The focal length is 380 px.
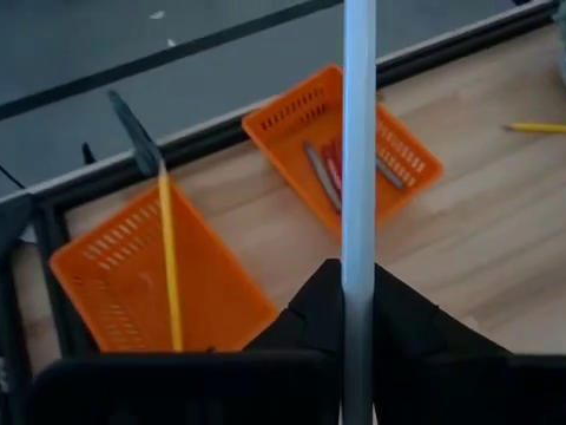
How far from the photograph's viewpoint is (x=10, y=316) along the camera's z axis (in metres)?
0.34

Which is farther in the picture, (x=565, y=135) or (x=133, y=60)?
(x=133, y=60)

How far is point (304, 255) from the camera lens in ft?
1.17

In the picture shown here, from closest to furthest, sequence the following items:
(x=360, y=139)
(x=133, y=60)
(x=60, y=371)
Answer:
(x=60, y=371), (x=360, y=139), (x=133, y=60)

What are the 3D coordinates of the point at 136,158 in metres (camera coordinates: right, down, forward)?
(-0.138, -0.051, 0.378)

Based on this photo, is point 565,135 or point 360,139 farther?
point 565,135

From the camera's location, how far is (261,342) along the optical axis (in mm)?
63

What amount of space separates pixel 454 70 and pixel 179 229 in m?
0.35

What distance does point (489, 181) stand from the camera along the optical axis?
371 mm

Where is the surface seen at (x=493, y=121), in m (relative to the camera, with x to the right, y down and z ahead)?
(0.230, -0.100, 0.397)

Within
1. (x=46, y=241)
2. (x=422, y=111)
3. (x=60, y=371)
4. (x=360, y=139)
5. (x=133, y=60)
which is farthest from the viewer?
(x=133, y=60)

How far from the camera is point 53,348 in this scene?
1.123 ft

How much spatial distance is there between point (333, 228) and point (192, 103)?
125.9 centimetres

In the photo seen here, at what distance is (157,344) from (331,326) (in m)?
0.30

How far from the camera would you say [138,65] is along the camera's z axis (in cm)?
154.6

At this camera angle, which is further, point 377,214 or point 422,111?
point 422,111

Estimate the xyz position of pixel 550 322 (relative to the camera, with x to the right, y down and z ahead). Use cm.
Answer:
(23.9, 9.9, 31.6)

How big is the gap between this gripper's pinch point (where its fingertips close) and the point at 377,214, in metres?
0.27

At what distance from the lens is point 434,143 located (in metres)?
0.39

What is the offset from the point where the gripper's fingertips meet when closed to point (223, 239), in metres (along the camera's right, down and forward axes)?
(-0.076, 0.005, 0.260)

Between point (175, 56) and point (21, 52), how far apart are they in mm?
610

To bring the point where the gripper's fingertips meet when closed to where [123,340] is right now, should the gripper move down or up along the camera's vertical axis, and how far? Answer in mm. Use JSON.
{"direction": "down", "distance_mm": 81}

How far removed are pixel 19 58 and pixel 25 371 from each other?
168.4cm

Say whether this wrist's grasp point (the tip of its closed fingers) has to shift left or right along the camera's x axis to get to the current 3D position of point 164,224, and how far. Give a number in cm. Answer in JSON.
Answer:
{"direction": "left", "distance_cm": 11.7}

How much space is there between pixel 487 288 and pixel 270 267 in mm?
201

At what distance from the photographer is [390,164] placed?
1.223 feet

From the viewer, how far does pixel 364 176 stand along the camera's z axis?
0.08 meters
